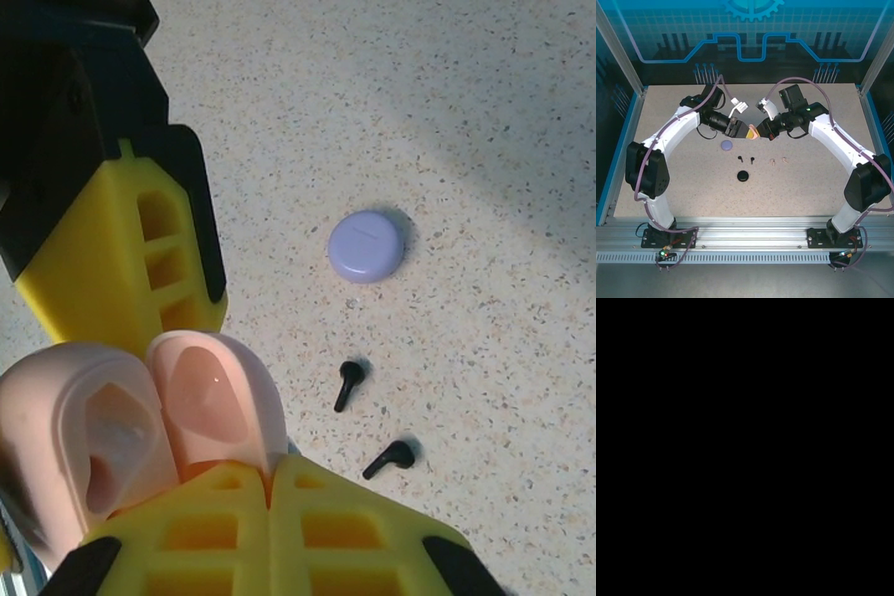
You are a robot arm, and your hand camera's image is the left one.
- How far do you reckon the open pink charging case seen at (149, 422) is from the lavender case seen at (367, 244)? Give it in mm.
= 250
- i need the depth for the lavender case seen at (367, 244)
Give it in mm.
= 316
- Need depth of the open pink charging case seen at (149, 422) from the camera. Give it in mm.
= 82
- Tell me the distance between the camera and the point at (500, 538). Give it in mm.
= 260
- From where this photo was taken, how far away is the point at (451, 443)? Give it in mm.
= 282
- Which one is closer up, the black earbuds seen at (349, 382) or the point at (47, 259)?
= point at (47, 259)
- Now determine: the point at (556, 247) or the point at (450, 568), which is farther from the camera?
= point at (556, 247)
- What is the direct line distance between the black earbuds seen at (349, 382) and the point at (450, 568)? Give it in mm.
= 245
